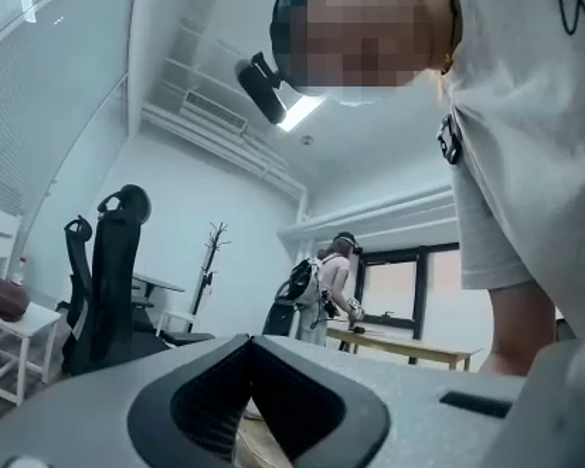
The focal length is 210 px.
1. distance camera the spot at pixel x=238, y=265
125.0 in.
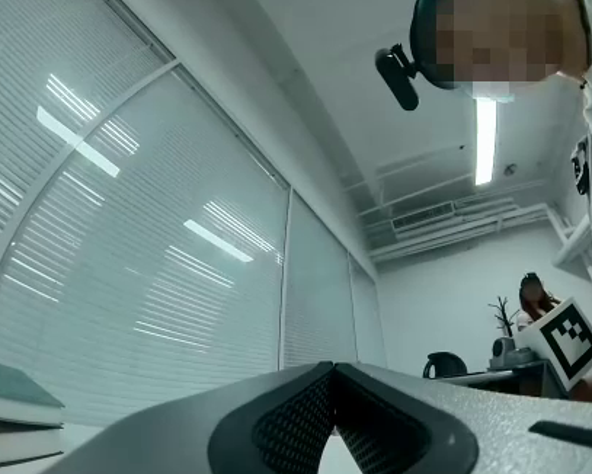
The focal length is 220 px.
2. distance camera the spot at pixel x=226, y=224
41.2 in.
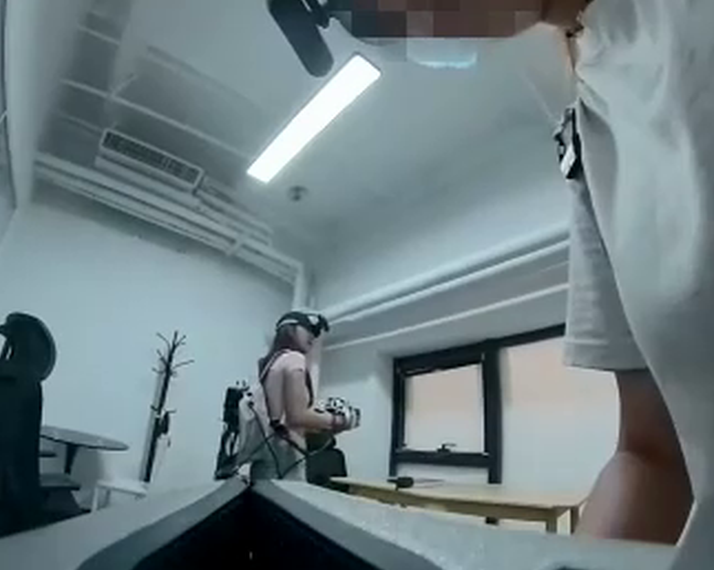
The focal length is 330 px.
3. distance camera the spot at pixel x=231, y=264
141.0 in.
